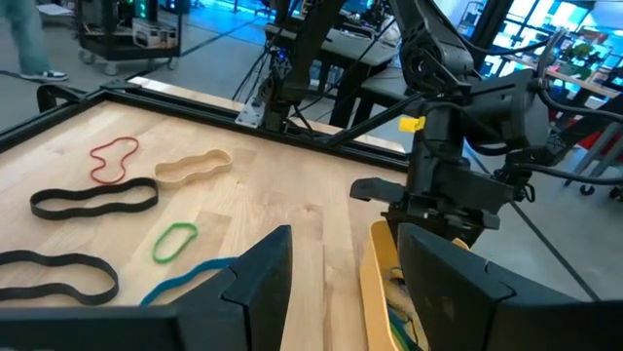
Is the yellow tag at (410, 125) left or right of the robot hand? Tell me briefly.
Right, I think.

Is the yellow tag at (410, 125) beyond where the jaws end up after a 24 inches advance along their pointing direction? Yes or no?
No

